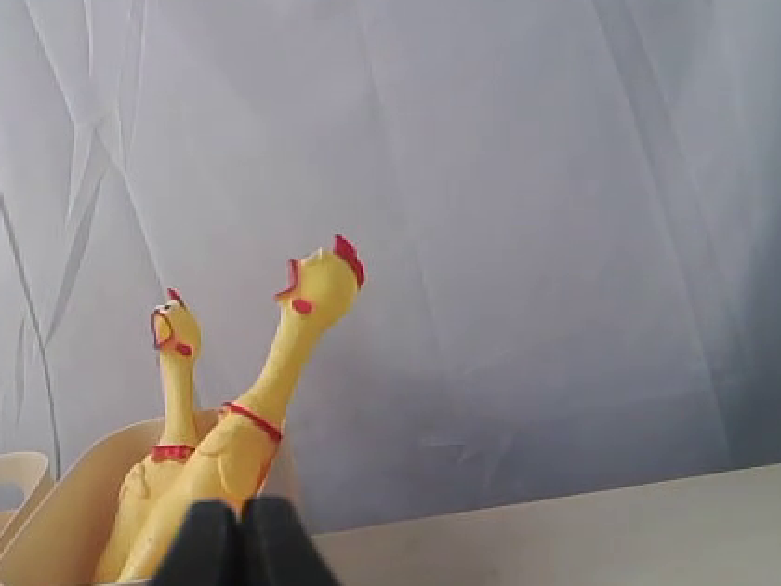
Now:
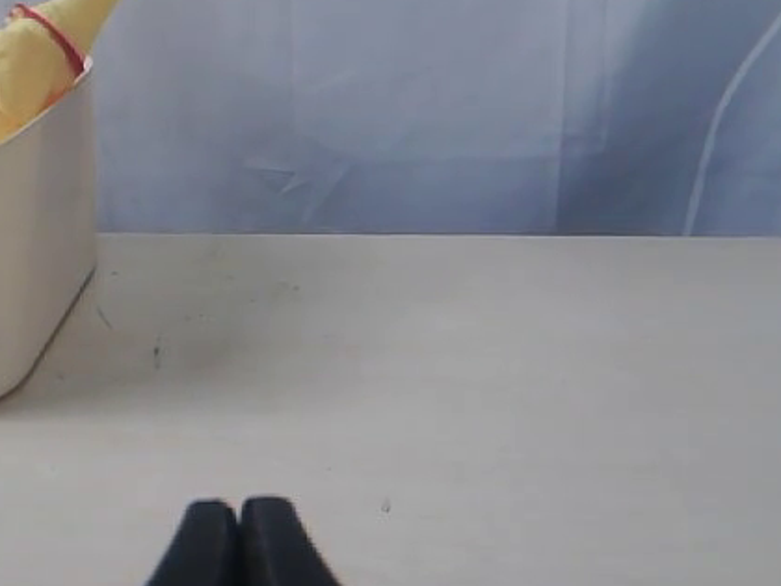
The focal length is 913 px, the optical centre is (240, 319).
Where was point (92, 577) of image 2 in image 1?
out of view
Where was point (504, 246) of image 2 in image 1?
[680, 494]
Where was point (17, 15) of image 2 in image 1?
[227, 412]
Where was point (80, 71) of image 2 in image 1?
[279, 438]
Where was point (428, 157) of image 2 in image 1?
[587, 410]
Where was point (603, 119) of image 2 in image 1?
[744, 350]
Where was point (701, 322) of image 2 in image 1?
out of view
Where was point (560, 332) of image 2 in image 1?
[752, 585]
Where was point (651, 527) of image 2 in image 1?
out of view
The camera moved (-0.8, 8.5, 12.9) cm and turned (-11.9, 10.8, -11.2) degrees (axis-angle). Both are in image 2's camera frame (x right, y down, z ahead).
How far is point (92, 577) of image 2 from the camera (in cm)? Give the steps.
In image 1: out of view, so can't triangulate
Depth by eye ≈ 39.0 cm
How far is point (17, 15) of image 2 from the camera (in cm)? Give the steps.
In image 1: (227, 412)
Lens distortion: small
Without the rotation = (227, 412) rotated by (11.9, -10.8, 11.2) degrees = (53, 201)
Parallax in y = 201 − 15 = 186 px
Pixels from centre = 201 − 319 = -118 px
Depth = (focal length × move down − pixels from centre × move ahead) / parallax = (913 × 8.5 − (-118) × 12.9) / 186 = (7760.5 − (-1522.2)) / 186 = 9282.7 / 186 = 49.9 cm
